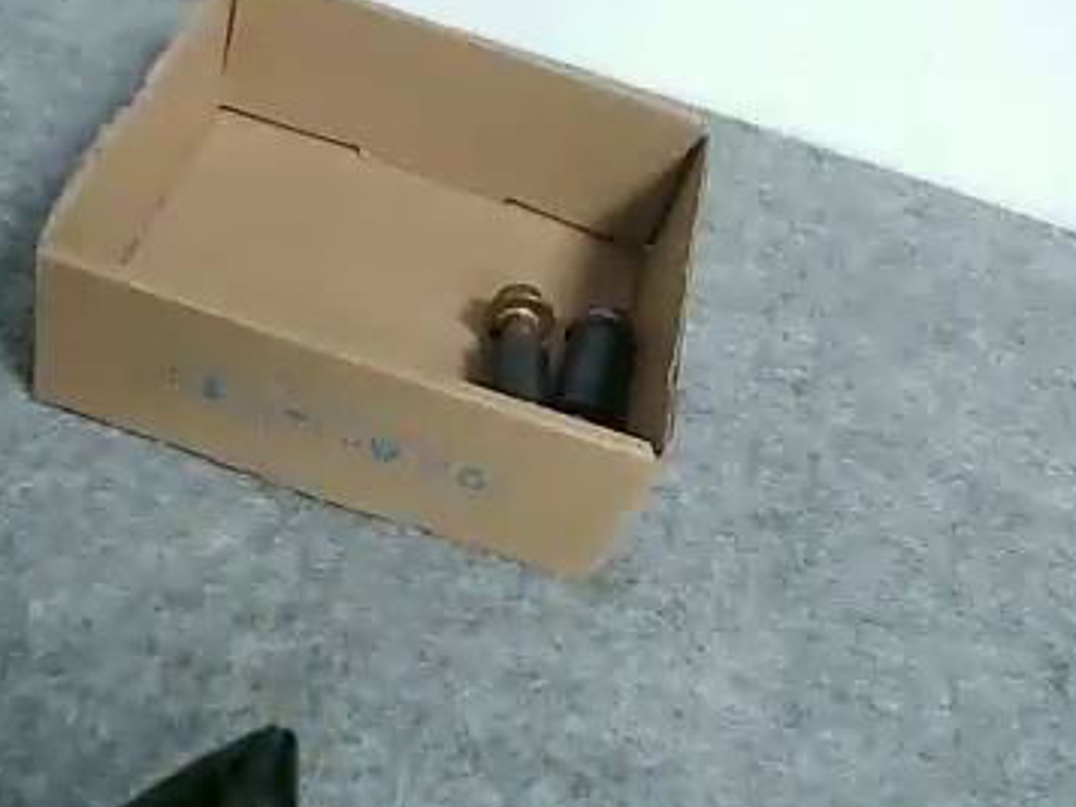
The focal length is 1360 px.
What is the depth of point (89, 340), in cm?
31.3
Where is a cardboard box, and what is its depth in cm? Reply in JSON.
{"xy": [282, 240], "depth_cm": 38.6}
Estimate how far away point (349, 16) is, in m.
0.402
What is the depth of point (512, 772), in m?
0.298
